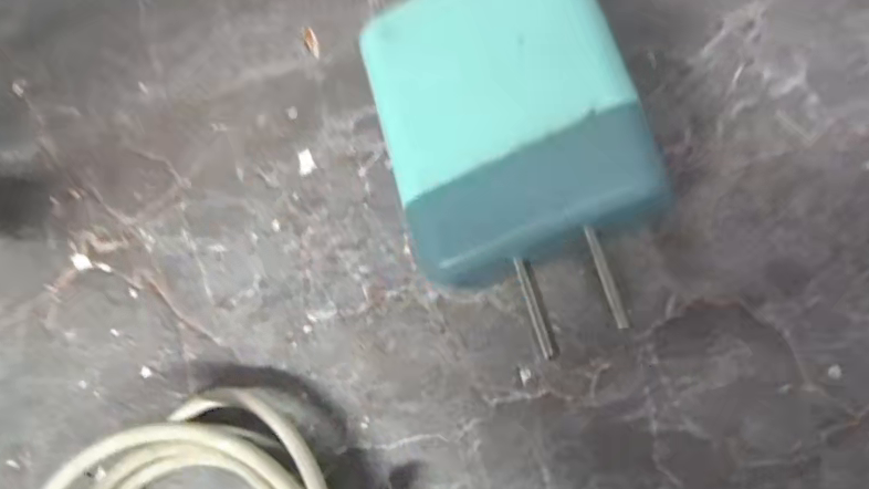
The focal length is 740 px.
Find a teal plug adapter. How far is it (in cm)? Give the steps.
Position in the image: (526, 162)
Opposite edges: (400, 200), (640, 105)
Apparent size = sqrt((640 - 400)^2 + (200 - 105)^2) = 258 px
Actual size: about 4.1 cm
Distance = focal length * actual size / apparent size = 740 * 4.1 / 258 = 11.8 cm
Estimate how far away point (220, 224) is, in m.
0.168
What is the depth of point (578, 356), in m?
0.138
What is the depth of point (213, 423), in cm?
16.3
